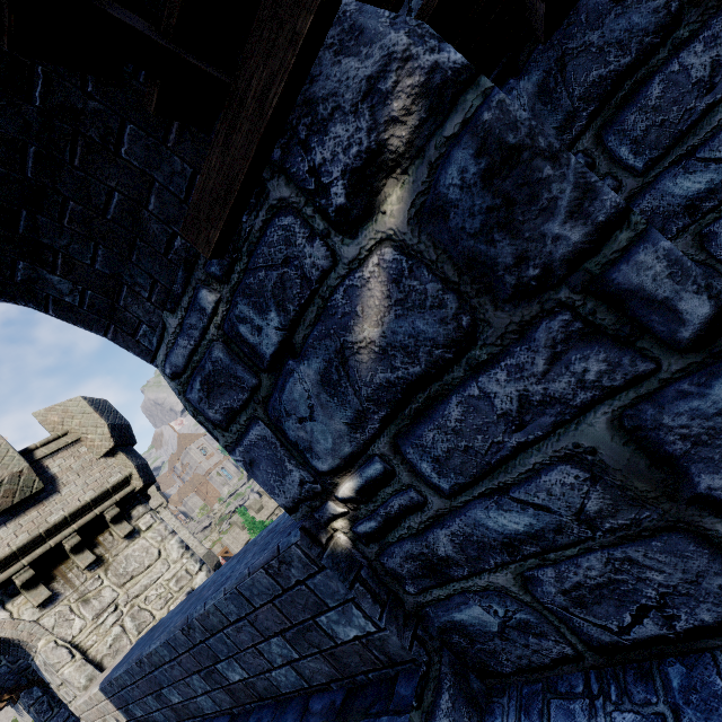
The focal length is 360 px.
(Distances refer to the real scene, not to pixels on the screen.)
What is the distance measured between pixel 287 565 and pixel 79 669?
955cm

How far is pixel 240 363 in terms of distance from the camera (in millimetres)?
2023

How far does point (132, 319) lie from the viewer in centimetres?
222

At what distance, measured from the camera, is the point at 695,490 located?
4.28 ft

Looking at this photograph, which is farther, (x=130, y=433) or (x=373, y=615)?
(x=130, y=433)

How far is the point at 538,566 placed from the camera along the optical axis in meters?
1.70

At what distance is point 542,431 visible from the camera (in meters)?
1.46

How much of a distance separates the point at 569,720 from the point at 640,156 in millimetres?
3104

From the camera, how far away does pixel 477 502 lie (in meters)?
1.71

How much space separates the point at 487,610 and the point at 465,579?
0.22 meters

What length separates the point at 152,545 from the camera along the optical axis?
10102 millimetres

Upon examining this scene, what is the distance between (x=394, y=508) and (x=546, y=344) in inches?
45.9

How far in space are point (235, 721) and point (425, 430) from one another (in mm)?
3933

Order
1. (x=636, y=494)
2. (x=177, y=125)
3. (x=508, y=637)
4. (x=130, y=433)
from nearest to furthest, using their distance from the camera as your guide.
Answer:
(x=636, y=494)
(x=177, y=125)
(x=508, y=637)
(x=130, y=433)

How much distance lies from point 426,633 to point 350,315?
1.99 m

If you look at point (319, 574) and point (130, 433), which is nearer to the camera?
point (319, 574)

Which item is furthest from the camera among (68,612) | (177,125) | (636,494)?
(68,612)

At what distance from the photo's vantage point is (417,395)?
163cm

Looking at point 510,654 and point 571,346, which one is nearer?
point 571,346

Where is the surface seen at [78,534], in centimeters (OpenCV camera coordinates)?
(-731, 448, 934)

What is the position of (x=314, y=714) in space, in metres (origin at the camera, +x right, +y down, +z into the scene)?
(-0.33, 2.49, 2.54)

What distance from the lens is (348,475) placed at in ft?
6.56

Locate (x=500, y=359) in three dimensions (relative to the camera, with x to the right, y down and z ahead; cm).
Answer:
(55, -1, 142)
